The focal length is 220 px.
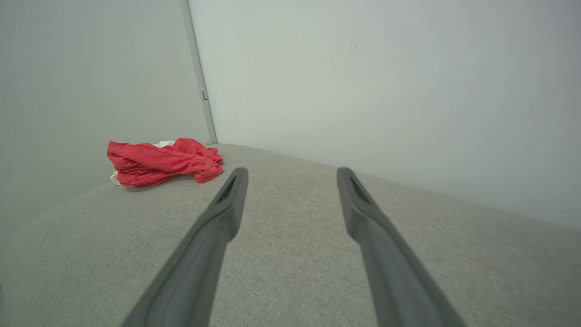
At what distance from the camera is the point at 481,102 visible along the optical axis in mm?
435

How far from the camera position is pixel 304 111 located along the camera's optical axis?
0.696 meters

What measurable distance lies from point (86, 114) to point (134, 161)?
0.397 m

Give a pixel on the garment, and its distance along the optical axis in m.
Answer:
(164, 162), 0.430 m

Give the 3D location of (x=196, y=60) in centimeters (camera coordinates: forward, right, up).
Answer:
(88.2, -37.4, 40.6)

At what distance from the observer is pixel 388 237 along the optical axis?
0.227ft

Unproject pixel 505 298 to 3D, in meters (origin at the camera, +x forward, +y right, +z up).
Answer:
(0.198, 0.209, -0.134)

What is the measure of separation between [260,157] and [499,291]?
1.542ft

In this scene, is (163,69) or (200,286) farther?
(163,69)

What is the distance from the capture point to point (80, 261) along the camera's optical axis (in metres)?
0.283

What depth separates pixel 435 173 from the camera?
20.92 inches

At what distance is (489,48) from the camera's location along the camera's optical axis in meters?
0.400

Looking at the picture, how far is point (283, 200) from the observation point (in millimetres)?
364

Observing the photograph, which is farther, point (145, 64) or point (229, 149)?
point (145, 64)

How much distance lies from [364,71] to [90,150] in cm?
83.7

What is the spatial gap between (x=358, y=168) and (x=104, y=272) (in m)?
0.592

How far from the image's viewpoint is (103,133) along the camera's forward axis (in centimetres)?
68.1

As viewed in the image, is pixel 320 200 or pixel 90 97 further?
pixel 90 97
